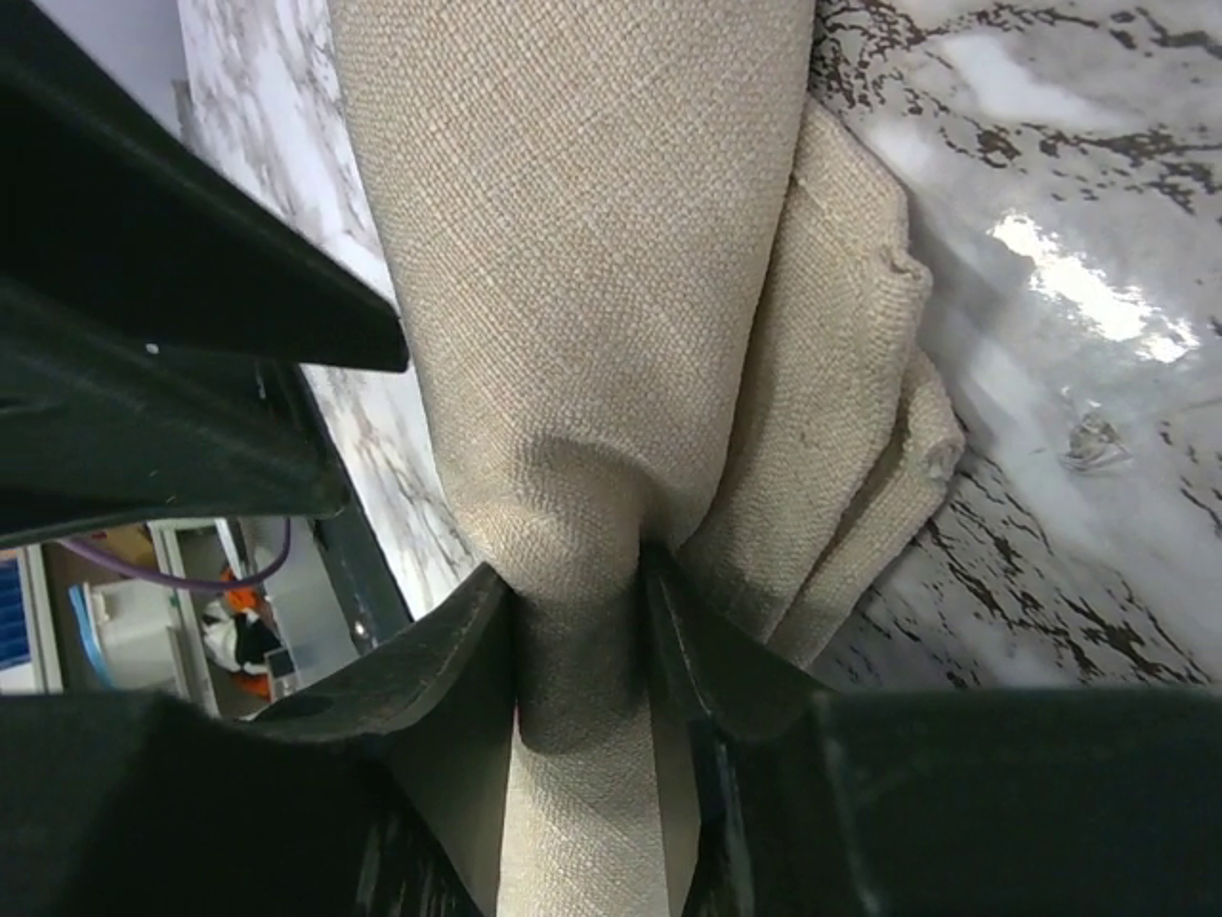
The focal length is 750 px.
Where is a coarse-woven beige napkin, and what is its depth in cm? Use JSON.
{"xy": [659, 285], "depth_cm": 9.9}
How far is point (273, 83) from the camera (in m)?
0.34
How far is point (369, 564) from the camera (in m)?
0.39
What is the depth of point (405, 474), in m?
0.30
